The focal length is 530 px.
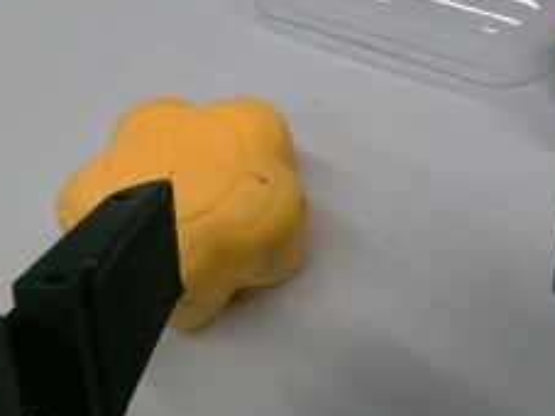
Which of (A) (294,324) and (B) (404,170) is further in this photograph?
(B) (404,170)

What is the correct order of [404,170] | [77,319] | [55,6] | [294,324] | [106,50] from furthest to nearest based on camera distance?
[55,6] → [106,50] → [404,170] → [294,324] → [77,319]

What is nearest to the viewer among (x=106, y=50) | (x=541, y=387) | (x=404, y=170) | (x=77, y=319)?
(x=77, y=319)

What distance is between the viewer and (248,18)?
0.22 m

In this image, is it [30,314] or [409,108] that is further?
[409,108]

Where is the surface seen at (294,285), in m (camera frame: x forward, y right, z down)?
(0.148, 0.005, 0.021)

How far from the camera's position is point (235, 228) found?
123mm

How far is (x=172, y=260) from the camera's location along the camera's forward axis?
0.09m

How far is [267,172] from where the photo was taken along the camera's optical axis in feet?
0.42

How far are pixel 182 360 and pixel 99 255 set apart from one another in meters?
0.08

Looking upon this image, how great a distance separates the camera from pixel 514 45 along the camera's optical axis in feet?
0.61

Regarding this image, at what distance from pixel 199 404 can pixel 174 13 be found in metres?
0.17

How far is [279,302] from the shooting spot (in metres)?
0.15

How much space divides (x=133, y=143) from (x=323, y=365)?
0.07 m

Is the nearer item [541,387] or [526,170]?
[541,387]

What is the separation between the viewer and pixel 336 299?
5.65 inches

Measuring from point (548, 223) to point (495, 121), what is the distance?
41 millimetres

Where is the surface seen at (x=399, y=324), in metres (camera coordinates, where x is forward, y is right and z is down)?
(0.137, 0.032, 0.030)

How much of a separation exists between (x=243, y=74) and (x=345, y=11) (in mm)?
52

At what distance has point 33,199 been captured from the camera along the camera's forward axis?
0.602ft

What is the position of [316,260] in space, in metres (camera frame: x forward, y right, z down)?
(0.151, 0.011, 0.015)

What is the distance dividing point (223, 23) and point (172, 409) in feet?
0.51

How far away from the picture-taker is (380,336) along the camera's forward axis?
13.6 centimetres
